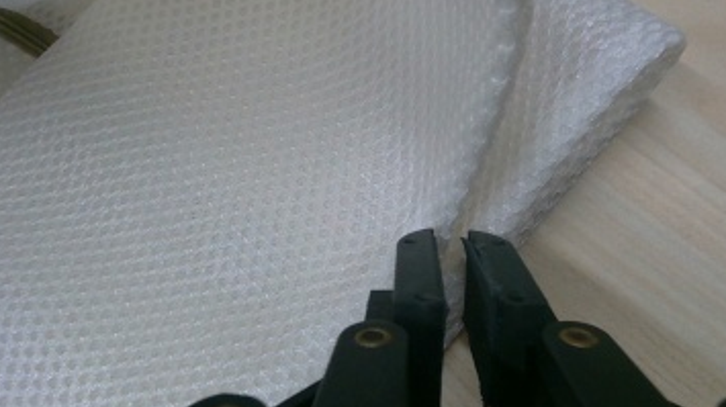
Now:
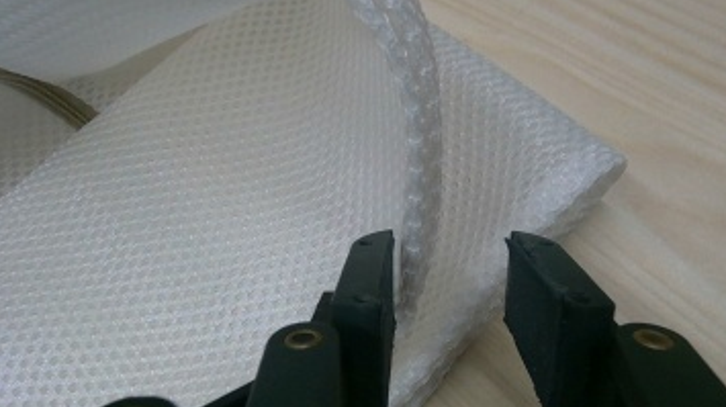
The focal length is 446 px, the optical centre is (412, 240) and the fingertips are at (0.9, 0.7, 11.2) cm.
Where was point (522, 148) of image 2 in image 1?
[548, 39]
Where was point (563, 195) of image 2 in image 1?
[599, 95]
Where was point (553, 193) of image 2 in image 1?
[586, 93]
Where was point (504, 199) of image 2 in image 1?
[528, 106]
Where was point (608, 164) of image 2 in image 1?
[658, 47]
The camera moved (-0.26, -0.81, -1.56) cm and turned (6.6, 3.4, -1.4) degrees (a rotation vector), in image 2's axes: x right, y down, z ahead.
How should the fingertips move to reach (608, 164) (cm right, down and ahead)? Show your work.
Same point in image 1: (658, 47)
Lens distortion: small
Corrected for the turn = (658, 47) rotated by (-6.6, -3.4, 1.4) degrees = (619, 115)
Shift in y = 115 - 164 = -49 px
Pixels from centre = 115 - 240 = -125 px
Depth = (focal length × move down - pixels from centre × move ahead) / shift = (446 × (-0.81) - (-125) × (-1.56)) / (-49) = (-361.26 - 195) / (-49) = -556.26 / (-49) = 11.4 cm
Right of the camera = (x - centre x) × depth / focal length = (608 - 412) × 11.4 / 446 = 5.0 cm
Down from the camera = (y - centre y) × depth / focal length = (164 - 240) × 11.4 / 446 = -1.9 cm
Offset = (right, down, depth) - fingertips = (5.0, -1.9, 11.4) - (0.9, 0.7, 11.2) = (4.1, -2.6, 0.2) cm
Is that point where the fingertips would close? no
